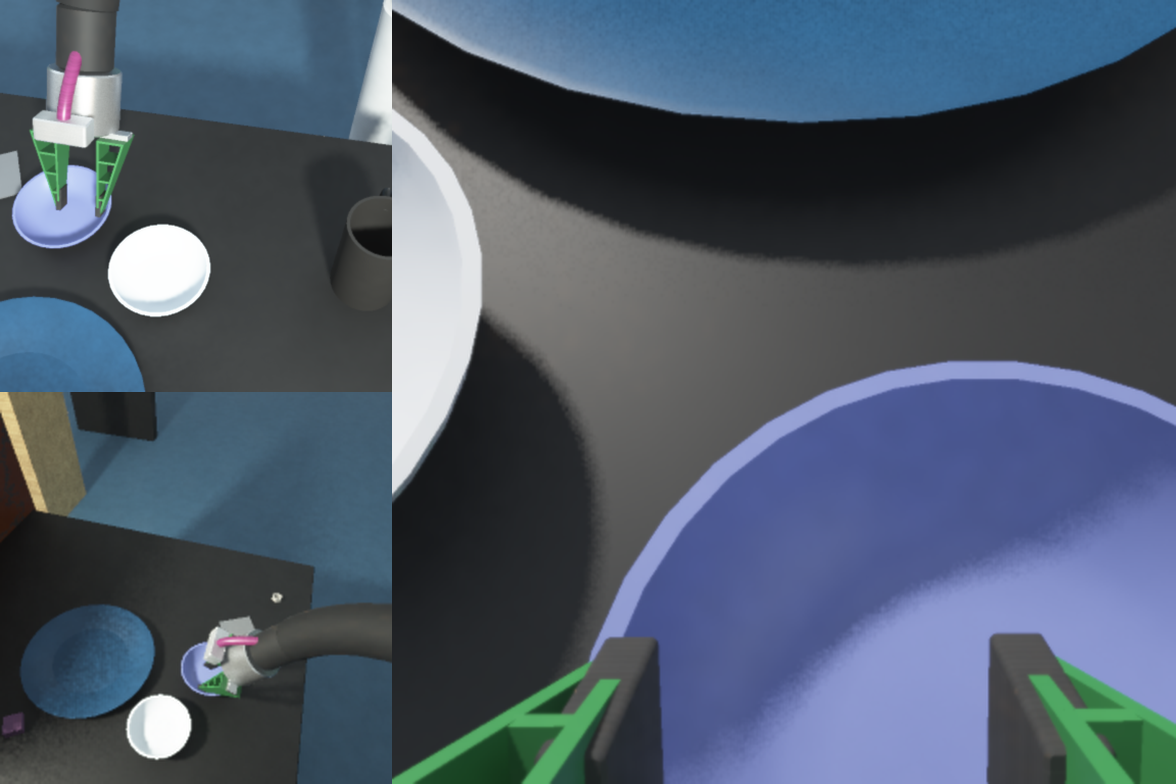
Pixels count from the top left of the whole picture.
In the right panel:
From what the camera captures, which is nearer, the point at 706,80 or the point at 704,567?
the point at 704,567

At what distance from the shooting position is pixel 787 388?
157mm

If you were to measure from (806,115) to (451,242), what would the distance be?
6.8cm

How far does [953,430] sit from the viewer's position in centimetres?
13.4

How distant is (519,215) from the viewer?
174mm

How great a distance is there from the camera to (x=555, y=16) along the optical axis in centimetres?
17.9

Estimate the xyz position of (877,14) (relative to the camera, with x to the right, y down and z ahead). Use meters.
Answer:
(0.021, -0.086, 0.189)

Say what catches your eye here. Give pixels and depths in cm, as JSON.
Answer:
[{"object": "bowl", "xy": [964, 537], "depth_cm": 13.9}]

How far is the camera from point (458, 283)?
141 mm

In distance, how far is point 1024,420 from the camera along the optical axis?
0.133 metres

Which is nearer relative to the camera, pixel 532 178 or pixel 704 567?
pixel 704 567

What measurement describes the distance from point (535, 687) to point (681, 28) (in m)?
0.135

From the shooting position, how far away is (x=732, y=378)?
158mm

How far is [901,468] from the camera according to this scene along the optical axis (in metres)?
0.136

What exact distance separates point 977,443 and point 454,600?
0.293 feet

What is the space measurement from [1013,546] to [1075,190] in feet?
0.274

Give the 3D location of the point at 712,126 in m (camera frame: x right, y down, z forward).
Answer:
(-0.015, -0.058, 0.185)

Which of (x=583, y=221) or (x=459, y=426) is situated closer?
(x=459, y=426)
